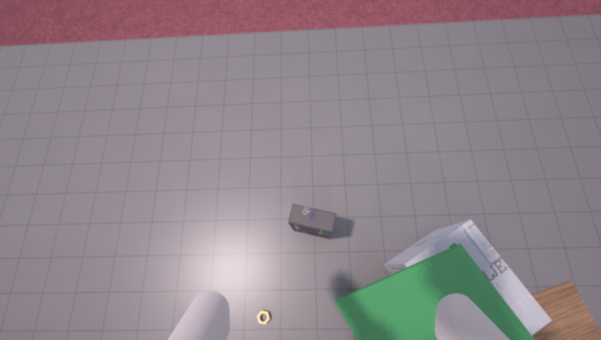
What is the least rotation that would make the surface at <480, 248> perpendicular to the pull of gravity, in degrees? 0°
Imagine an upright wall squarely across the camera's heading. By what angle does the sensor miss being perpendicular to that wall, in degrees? 18°
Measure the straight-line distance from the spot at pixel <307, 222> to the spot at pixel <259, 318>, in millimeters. 101 mm
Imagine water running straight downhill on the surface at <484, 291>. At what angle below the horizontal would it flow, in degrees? 53°
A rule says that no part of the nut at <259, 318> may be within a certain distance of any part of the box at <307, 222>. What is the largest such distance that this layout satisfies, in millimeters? 72 mm
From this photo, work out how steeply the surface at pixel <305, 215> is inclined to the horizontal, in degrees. 0°
